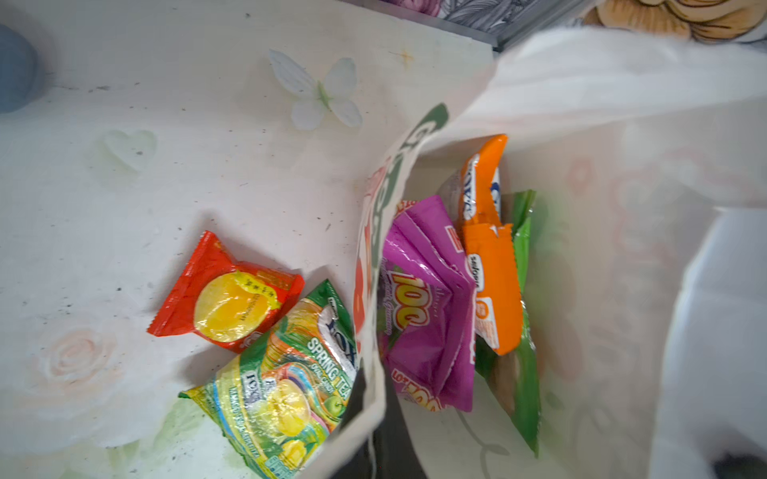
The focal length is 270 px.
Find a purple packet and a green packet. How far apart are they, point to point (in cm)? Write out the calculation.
Purple packet: pixel (427, 290), depth ≈ 17.7 cm
Green packet: pixel (275, 398), depth ≈ 23.9 cm
Offset in the image plane ≈ 15.9 cm
Depth offset = 23.9 - 17.7 = 6.2 cm
Total distance = √(offset in the image plane² + depth offset²) = √(15.9² + 6.2²) = 17.1 cm
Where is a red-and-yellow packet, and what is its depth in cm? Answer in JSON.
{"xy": [227, 300], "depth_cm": 23.3}
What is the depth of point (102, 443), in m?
0.208
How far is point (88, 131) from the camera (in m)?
0.215
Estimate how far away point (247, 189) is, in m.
0.269
